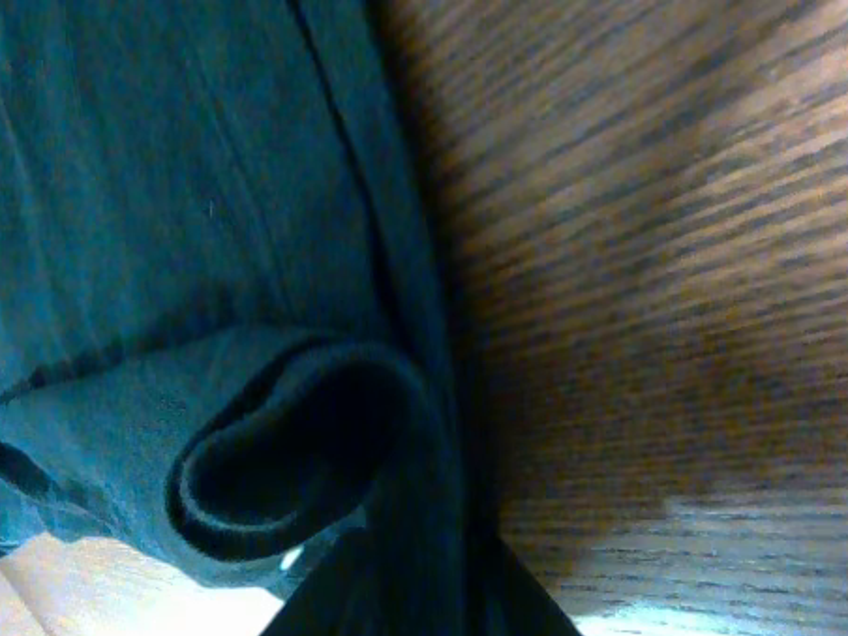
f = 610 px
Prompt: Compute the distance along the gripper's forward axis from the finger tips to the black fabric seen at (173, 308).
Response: Around 3.8 cm

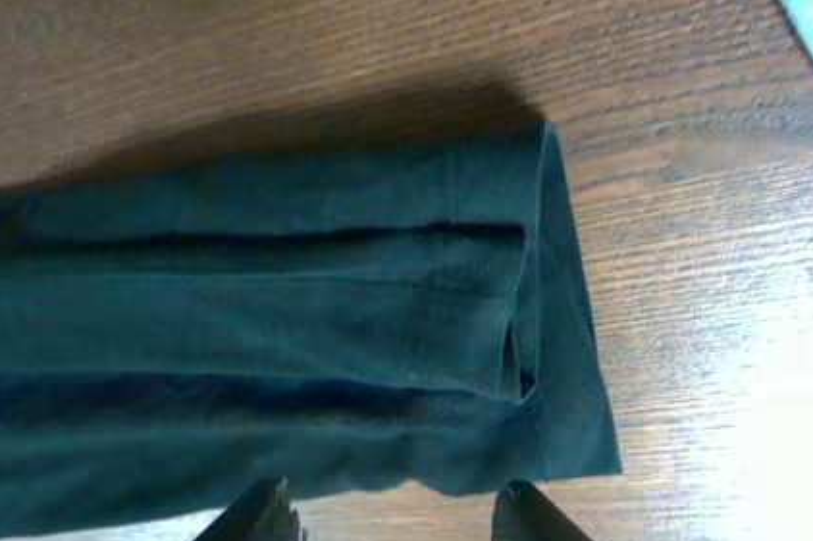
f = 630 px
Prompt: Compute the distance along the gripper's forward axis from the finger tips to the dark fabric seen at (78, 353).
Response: Around 11.2 cm

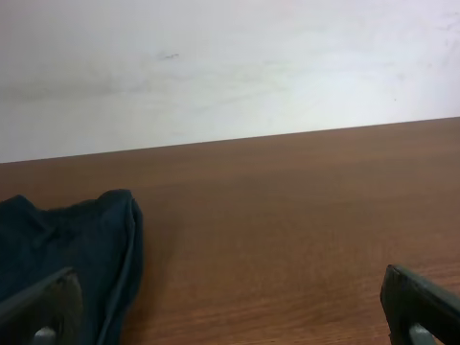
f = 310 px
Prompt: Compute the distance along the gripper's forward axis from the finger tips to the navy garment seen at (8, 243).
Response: Around 19.2 cm

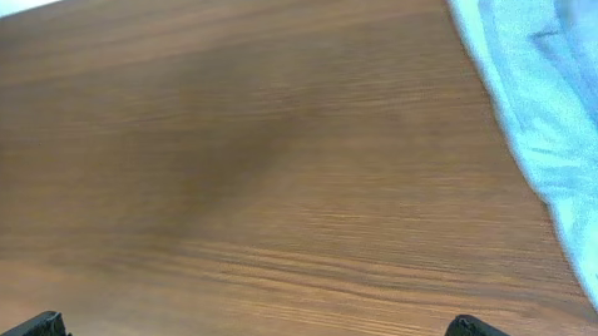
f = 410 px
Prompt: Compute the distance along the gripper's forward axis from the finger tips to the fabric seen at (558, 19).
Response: Around 28.1 cm

